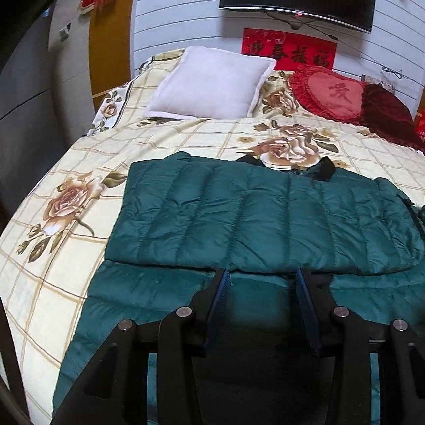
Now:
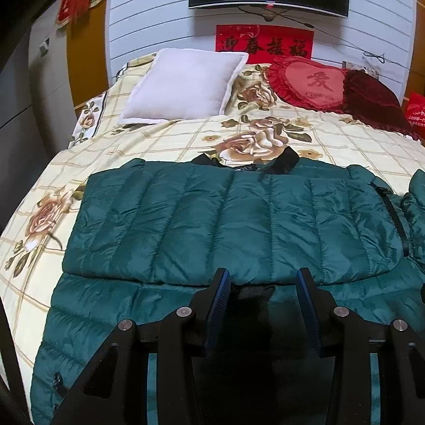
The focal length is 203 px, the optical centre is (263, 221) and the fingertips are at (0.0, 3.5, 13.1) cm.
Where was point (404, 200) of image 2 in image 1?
[422, 211]
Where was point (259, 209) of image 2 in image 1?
[316, 210]
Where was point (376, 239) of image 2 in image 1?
[404, 241]
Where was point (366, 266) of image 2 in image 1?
[398, 261]
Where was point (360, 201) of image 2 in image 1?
[391, 210]
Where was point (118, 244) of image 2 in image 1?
[184, 233]
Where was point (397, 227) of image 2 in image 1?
[420, 232]
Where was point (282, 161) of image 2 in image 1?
[323, 169]
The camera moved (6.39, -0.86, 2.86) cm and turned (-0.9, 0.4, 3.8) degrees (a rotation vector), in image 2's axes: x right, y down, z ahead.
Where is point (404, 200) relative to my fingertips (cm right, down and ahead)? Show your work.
Match in image 1: (422, 211)
Lens distortion: too large to triangulate
Estimated depth ~ 24.1 cm
Right of the camera ~ 20.4 cm
Down from the camera ~ -3.0 cm
From the fingertips = (right, down, depth) - fingertips = (20.4, -3.0, 24.1) - (0.0, 3.5, 13.1) = (20.4, -6.5, 11.0) cm
Between the fingers? no
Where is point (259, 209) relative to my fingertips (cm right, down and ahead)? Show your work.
Match in image 1: (316, 210)
Lens distortion: small
With the camera's turn undone = (316, 210) rotated by (0.9, -0.4, -3.8) degrees = (314, 203)
Shift in x = 314 - 259 = 55 px
Pixels from centre = 314 - 263 = 51 px
Depth = (focal length * move right - pixels from centre * move ahead) / shift = (203 * 6.39 - 51 * 2.86) / 55 = (1297.17 - 145.86) / 55 = 1151.31 / 55 = 20.9 cm
Right of the camera = (x - centre x) * depth / focal length = (259 - 263) * 20.9 / 203 = -0.4 cm
Down from the camera = (y - centre y) * depth / focal length = (209 - 221) * 20.9 / 203 = -1.2 cm
From the fingertips = (right, down, depth) - fingertips = (-0.4, -1.2, 20.9) - (0.0, 3.5, 13.1) = (-0.4, -4.7, 7.8) cm
Between the fingers? no
